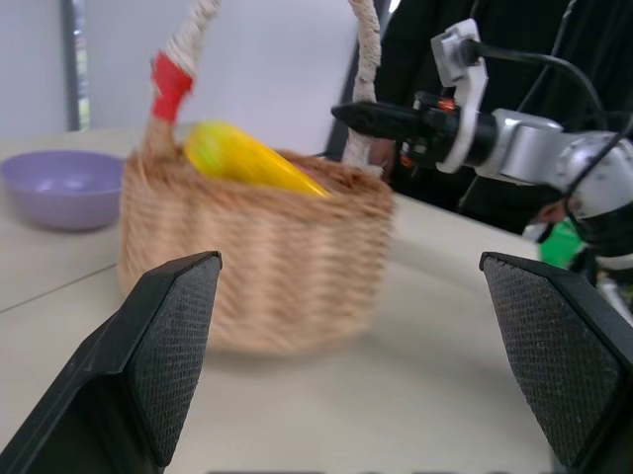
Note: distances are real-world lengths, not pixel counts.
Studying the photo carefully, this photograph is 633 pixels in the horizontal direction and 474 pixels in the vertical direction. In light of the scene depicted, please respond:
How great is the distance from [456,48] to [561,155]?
12.0 centimetres

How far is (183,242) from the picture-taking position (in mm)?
231

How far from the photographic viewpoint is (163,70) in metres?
0.226

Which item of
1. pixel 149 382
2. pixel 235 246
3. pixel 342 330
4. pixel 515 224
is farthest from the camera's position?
pixel 515 224

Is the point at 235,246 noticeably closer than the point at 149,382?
No

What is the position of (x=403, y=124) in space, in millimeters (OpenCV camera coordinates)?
(71, -94, 320)

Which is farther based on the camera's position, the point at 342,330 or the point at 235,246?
the point at 342,330

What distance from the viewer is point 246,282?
0.752ft

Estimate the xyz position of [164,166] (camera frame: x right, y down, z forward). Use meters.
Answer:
(-0.093, -0.045, 0.239)

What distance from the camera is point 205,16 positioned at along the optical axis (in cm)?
21.4

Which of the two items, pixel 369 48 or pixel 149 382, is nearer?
pixel 149 382

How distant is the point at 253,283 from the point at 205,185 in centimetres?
6.3

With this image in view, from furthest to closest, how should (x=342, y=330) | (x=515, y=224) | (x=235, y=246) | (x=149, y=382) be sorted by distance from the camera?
1. (x=515, y=224)
2. (x=342, y=330)
3. (x=235, y=246)
4. (x=149, y=382)

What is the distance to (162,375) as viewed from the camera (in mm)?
68

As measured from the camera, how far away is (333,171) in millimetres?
323

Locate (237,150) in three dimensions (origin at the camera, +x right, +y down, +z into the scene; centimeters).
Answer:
(-5.2, -5.9, 25.8)

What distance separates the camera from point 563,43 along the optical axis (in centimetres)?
76.6

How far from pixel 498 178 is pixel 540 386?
0.983ft

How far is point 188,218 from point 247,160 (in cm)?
5.9

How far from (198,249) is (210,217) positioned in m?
0.021

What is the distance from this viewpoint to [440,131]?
313 mm

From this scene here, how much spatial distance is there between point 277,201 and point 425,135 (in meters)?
0.164

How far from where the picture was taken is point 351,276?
0.253m
